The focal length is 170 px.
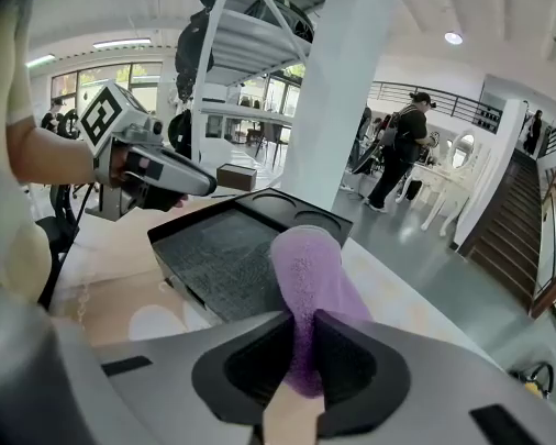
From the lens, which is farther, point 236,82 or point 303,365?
point 236,82

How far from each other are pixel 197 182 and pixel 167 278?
0.446ft

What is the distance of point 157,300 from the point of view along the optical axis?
7.49 inches

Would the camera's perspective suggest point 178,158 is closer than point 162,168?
No

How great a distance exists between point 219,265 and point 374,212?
89.10 inches

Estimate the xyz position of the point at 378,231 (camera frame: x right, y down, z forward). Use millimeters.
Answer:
(1085, 88, 1597)

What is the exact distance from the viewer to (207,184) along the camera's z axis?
0.191 metres

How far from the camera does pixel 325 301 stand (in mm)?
101

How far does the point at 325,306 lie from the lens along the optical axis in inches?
3.89

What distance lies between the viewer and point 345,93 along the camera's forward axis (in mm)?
569

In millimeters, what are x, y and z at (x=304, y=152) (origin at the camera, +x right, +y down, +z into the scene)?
(116, -323, 726)

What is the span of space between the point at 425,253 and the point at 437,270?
10.19 inches

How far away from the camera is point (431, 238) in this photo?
1.553 metres

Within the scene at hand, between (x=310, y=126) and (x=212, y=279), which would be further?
(x=310, y=126)

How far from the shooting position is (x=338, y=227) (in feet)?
0.883

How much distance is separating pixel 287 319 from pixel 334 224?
21.4 cm

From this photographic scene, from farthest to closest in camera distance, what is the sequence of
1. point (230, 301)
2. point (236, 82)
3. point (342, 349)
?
point (236, 82)
point (230, 301)
point (342, 349)

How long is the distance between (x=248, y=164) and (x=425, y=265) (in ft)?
6.074

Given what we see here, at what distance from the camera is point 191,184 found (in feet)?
0.597

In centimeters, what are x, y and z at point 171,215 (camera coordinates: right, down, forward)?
(-24.1, -1.7, 35.6)

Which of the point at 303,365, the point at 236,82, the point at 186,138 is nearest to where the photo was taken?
the point at 303,365

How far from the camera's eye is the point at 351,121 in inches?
26.12

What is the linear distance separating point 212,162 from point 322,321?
1412 mm
